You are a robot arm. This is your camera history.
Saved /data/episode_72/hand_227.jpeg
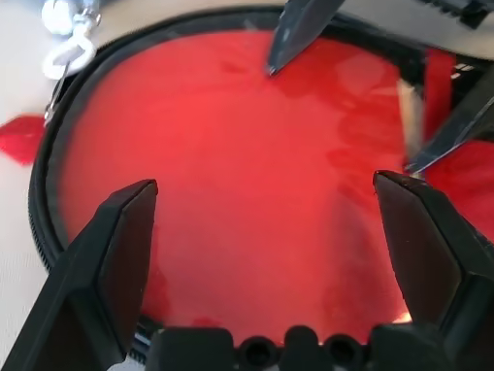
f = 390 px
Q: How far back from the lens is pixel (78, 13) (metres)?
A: 0.189
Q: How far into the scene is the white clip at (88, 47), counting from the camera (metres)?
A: 0.177
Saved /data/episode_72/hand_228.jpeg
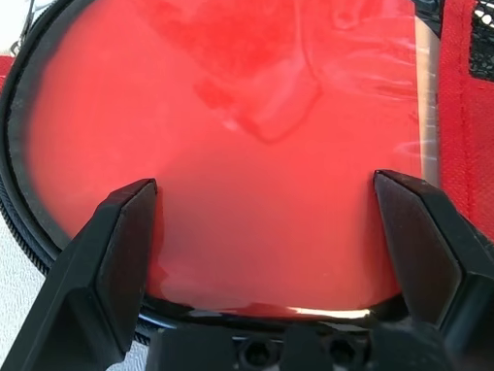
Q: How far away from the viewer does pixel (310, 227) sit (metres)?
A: 0.121
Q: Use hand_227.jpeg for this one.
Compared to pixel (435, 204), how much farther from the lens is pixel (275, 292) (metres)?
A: 0.046
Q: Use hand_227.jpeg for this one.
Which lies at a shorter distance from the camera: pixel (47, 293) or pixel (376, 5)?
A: pixel (47, 293)
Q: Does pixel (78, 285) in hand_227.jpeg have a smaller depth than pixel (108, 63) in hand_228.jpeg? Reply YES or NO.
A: YES.
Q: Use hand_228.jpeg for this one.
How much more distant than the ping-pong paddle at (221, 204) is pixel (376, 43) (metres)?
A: 0.033
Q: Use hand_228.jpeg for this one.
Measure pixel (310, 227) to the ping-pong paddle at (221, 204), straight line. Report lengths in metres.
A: 0.030
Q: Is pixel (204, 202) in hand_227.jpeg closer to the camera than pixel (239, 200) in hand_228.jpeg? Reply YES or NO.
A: NO.
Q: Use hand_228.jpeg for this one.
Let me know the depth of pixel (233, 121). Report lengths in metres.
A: 0.140
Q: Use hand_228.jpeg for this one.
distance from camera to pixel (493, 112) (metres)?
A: 0.137
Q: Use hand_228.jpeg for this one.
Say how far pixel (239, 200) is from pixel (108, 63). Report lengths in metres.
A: 0.080
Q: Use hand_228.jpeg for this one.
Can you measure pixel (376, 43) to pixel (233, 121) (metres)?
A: 0.071
